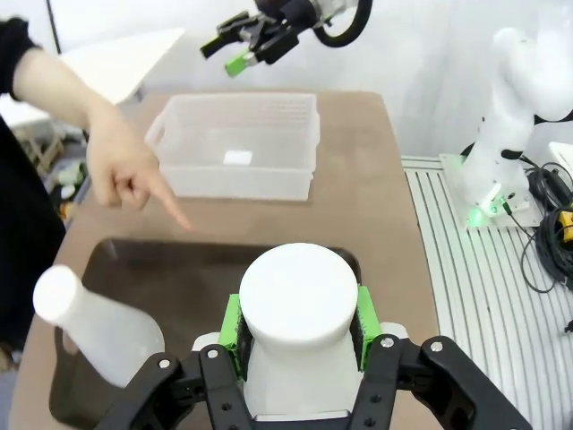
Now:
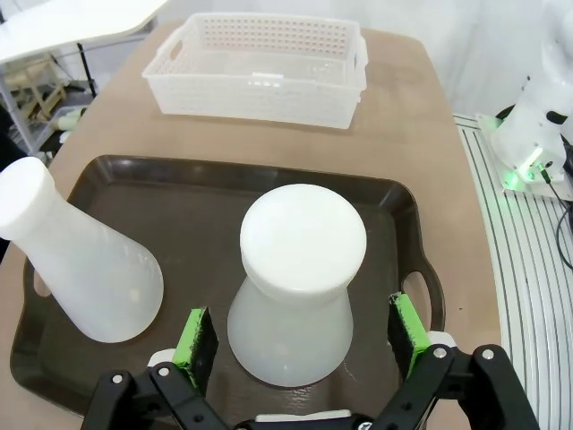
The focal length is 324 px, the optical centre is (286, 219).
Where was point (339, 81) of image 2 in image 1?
[301, 153]
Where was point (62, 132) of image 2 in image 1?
[62, 186]
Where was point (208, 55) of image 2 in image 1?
[188, 134]
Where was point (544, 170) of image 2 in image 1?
[506, 203]
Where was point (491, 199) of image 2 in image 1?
[454, 238]
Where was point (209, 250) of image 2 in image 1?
[196, 313]
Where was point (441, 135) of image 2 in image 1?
[391, 194]
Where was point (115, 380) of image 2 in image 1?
on the gripper
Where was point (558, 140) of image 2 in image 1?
[517, 172]
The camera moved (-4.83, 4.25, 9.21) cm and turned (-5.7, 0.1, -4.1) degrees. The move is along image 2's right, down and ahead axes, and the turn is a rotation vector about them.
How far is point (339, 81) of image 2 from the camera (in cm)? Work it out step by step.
In image 1: (301, 153)
Lens distortion: too large to triangulate
Depth ≈ 48.7 cm
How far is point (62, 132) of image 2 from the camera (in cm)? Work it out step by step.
In image 1: (62, 186)
Lens distortion: too large to triangulate
Depth ≈ 145.9 cm
